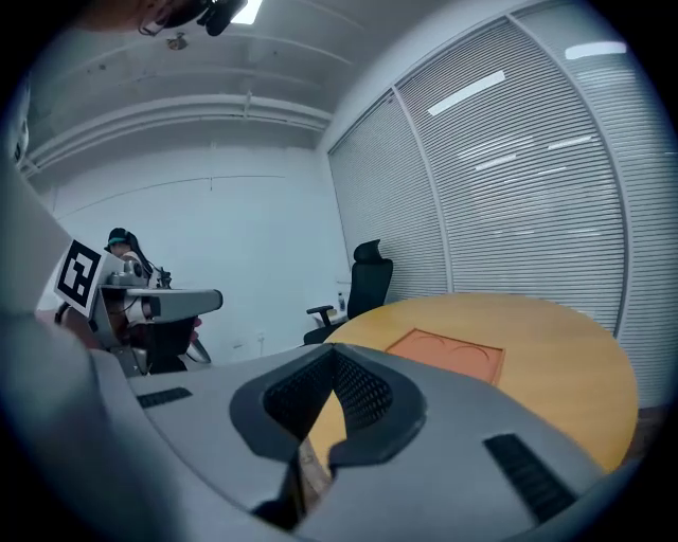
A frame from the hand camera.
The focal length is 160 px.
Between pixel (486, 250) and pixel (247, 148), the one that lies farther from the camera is pixel (247, 148).
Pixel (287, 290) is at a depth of 1.8 m.
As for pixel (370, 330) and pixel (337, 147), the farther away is pixel (337, 147).
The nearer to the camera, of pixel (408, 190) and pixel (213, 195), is pixel (408, 190).
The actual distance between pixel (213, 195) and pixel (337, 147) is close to 1.5 m.
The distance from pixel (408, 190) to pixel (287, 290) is 1.6 m.
